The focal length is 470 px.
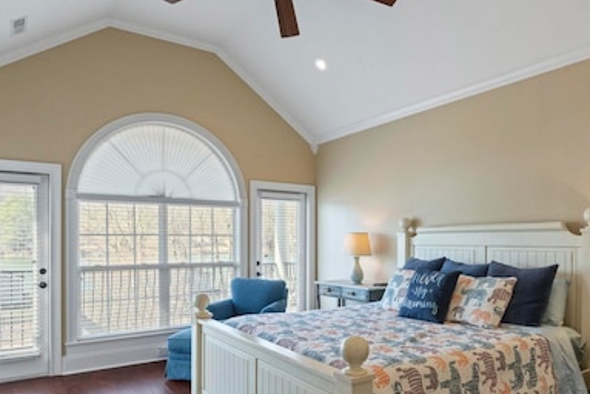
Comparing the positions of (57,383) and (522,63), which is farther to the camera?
(57,383)

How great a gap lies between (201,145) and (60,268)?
195 centimetres

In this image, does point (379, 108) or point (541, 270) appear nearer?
point (541, 270)

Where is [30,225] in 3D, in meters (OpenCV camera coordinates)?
(-2.48, 0.29, 4.70)

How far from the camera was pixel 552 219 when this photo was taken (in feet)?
11.2

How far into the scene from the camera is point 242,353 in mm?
2862

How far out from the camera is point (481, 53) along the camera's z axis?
3789mm

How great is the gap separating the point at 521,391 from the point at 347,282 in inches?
109

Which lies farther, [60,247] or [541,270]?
[60,247]

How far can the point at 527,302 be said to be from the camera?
3.01 meters

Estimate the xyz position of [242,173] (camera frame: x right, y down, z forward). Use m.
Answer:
(-0.60, -0.27, 5.74)

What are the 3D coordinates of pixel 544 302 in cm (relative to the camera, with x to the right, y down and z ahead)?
(171, 72, 298)

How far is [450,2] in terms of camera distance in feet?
11.7

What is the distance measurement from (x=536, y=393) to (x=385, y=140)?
320cm

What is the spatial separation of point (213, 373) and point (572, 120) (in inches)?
126

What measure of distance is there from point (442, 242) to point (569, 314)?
1.30 metres

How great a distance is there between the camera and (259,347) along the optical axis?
8.63ft

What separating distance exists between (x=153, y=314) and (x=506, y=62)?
4.27 meters

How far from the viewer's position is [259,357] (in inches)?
105

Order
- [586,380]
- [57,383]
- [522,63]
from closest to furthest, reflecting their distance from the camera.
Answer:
1. [586,380]
2. [522,63]
3. [57,383]

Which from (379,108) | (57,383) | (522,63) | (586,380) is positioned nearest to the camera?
(586,380)

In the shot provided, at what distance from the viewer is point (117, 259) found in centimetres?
506

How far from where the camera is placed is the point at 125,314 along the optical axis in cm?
504
